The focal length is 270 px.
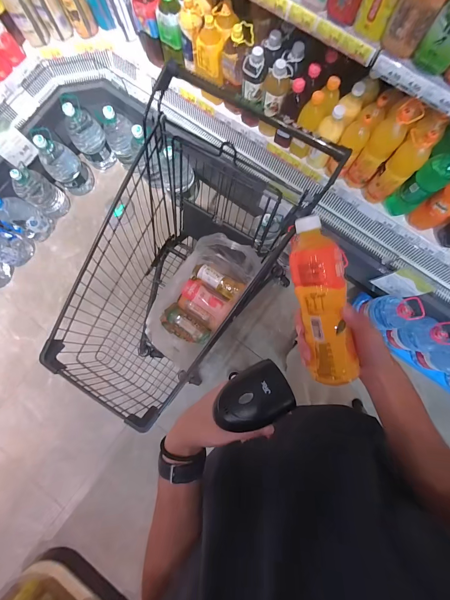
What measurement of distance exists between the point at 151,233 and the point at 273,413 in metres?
0.789

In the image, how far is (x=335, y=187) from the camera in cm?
109.9

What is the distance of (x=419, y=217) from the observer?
100.5 centimetres

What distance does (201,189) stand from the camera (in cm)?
126.8

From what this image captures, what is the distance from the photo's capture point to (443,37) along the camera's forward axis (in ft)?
2.064

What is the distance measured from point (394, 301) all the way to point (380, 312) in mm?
82

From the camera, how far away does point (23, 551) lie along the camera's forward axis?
1251mm

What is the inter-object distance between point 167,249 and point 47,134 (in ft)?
2.659

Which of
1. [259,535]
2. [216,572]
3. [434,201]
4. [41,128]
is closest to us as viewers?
[216,572]

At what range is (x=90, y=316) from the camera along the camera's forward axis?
2.716 ft

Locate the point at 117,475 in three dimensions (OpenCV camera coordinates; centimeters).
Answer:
(-52.9, 86.2, 132.5)

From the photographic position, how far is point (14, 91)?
1172 mm

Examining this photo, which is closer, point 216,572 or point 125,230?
point 216,572

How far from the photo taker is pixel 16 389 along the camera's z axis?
138.9 cm

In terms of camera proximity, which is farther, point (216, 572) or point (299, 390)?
point (299, 390)

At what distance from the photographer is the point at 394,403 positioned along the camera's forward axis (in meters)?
0.366

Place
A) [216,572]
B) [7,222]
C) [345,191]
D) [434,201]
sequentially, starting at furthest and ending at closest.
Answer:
1. [7,222]
2. [345,191]
3. [434,201]
4. [216,572]

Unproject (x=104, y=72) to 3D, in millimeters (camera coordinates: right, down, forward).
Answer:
(-545, -1029, 1217)

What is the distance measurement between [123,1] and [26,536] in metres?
2.333

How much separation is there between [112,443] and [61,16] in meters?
1.897

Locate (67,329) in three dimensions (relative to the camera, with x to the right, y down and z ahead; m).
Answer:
(-0.437, 0.082, 0.749)

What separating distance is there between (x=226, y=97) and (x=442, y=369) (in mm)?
1309

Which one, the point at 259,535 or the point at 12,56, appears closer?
the point at 259,535
